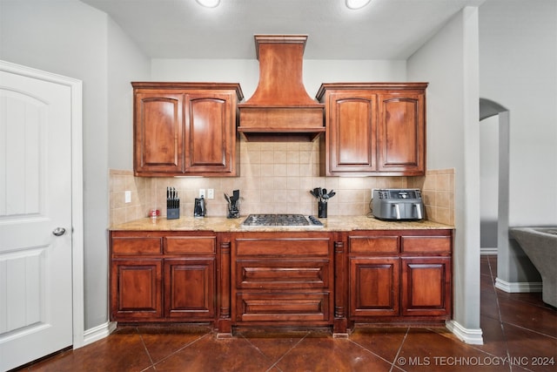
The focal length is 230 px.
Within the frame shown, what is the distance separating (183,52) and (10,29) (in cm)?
133

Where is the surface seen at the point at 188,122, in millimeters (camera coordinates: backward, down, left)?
(-2330, -633, 898)

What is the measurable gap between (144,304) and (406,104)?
310cm

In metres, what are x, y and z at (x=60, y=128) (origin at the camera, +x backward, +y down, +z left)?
(-1.80, -0.44, 1.68)

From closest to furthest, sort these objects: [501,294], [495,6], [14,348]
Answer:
[14,348] < [495,6] < [501,294]

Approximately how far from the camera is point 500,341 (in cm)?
192

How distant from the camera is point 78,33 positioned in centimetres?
191

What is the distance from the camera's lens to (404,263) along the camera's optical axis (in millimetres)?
2064

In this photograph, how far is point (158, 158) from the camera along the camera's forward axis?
7.64 feet

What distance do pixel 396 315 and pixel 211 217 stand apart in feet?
6.76

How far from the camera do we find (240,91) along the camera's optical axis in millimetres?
2455

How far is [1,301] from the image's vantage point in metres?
1.62

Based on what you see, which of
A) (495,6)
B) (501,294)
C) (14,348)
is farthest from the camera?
(501,294)

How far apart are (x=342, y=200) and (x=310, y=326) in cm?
136

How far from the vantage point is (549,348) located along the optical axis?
182cm

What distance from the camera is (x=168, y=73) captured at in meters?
2.74

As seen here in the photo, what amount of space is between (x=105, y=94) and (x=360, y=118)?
7.73 feet

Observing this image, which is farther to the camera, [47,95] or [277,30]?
[277,30]

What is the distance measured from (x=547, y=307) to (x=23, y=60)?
203 inches

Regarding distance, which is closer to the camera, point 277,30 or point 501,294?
point 277,30

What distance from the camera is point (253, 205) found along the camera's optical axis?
2.74 meters

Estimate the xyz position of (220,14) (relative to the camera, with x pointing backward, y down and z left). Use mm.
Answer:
(-2043, -1498, 506)

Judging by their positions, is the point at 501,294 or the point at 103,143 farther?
the point at 501,294
